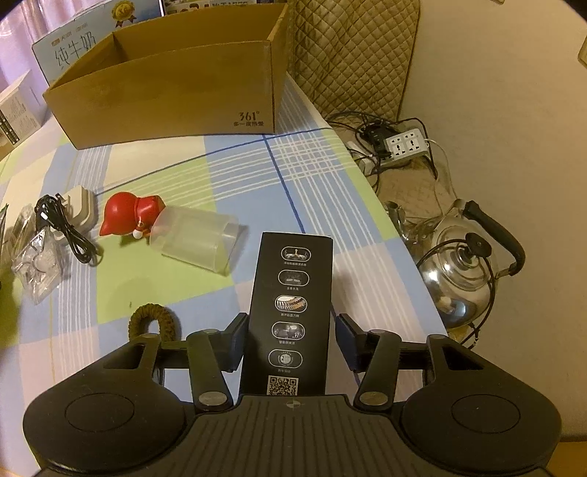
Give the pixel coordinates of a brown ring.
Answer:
(154, 323)

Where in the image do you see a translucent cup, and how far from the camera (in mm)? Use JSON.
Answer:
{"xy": [194, 239], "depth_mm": 225}

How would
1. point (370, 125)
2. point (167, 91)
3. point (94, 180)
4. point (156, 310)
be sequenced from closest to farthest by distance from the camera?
1. point (156, 310)
2. point (167, 91)
3. point (94, 180)
4. point (370, 125)

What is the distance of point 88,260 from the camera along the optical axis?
0.750 ft

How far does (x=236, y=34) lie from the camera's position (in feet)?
1.122

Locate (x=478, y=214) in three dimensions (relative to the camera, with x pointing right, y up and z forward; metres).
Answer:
(0.252, 0.055, 0.308)

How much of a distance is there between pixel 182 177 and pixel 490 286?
517mm

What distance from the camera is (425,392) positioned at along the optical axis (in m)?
0.056

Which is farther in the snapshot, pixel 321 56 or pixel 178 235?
pixel 321 56

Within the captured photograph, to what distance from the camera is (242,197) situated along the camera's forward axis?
276 millimetres

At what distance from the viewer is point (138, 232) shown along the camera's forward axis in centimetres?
23.3

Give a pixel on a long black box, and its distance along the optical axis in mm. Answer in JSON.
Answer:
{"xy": [294, 279], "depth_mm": 131}

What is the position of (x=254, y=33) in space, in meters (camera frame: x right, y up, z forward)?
(-0.064, 0.364, 0.340)

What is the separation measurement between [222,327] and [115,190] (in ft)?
0.734

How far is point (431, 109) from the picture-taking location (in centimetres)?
65.1

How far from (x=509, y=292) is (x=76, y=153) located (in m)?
0.982

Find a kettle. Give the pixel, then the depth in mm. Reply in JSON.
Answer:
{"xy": [462, 279], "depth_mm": 413}

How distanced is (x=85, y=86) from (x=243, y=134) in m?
0.227

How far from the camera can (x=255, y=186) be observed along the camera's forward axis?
283mm

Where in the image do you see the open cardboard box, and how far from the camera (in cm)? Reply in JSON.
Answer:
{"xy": [172, 92], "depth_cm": 25.1}

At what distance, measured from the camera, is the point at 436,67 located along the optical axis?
0.556m

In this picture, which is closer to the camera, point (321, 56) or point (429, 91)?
point (321, 56)
